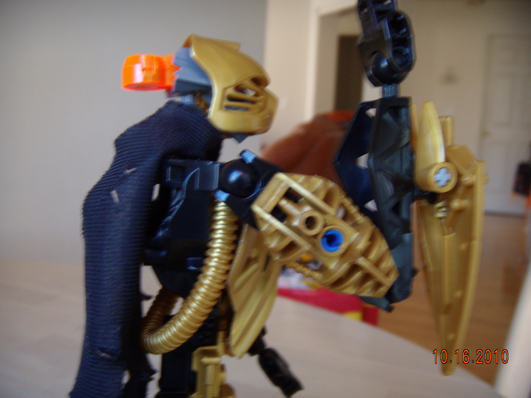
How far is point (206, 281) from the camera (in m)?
0.16
